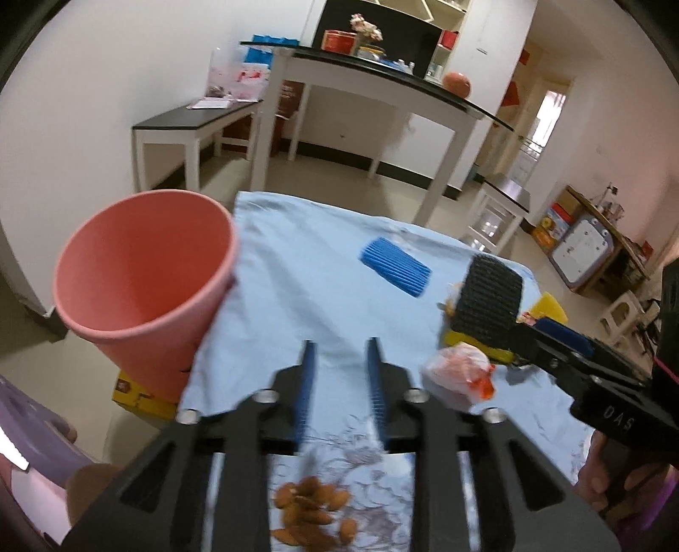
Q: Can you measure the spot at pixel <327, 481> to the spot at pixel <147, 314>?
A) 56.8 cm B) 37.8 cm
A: B
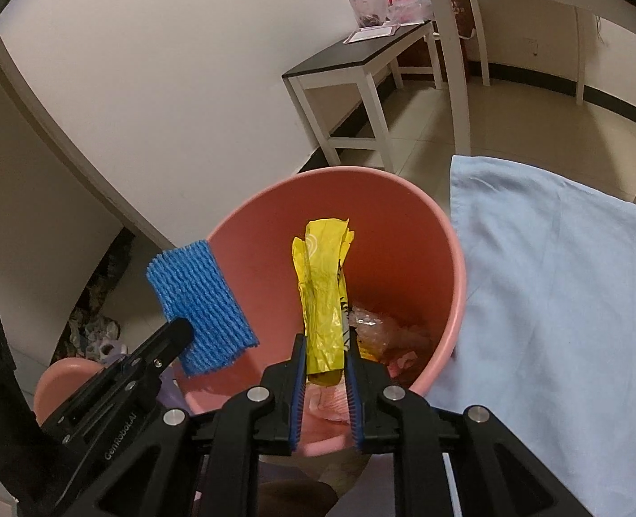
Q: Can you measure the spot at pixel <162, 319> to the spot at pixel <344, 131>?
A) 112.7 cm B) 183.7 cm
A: A
